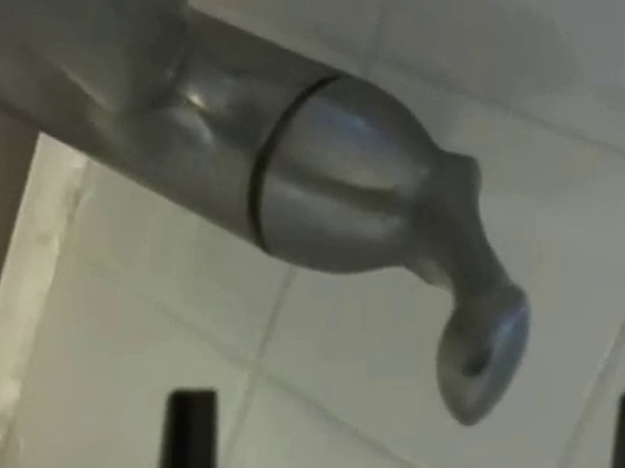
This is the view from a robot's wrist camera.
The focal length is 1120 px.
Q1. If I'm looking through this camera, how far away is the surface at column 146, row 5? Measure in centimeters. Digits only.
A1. 21.1

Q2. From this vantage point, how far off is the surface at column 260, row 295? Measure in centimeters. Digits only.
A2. 39.0

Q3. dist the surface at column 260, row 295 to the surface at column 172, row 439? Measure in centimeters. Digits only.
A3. 24.7

